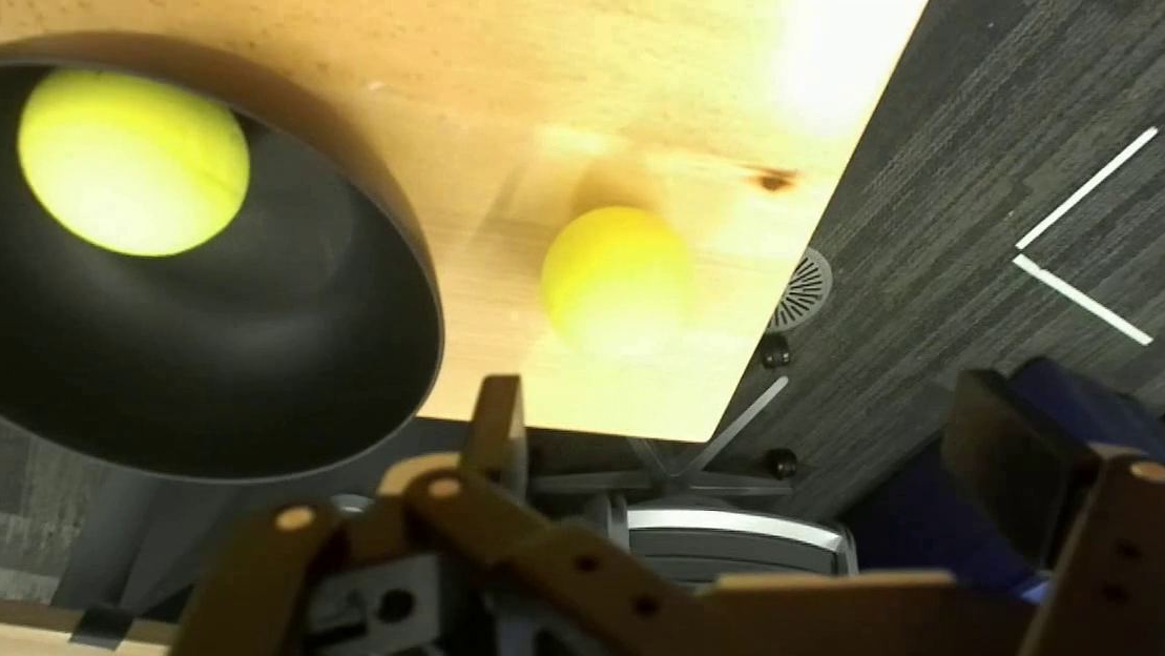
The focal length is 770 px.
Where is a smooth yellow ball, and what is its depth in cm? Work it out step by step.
Pixel: (617, 281)
Endpoints: (540, 289), (692, 273)
Size in pixels = √((692 − 540)² + (289 − 273)²) = 153 px
Real size ≈ 6.1 cm
Distance = focal length × real size ÷ size in pixels = 770 × 6.1 ÷ 153 = 30.7 cm
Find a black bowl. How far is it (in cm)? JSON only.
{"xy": [221, 359], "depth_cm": 32.2}
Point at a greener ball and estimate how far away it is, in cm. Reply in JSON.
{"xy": [134, 164], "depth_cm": 23.3}
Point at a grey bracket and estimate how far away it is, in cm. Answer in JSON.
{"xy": [366, 597], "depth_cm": 10.0}
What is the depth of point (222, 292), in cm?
32.2
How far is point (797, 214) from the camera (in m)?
0.317
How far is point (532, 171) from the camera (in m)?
0.299
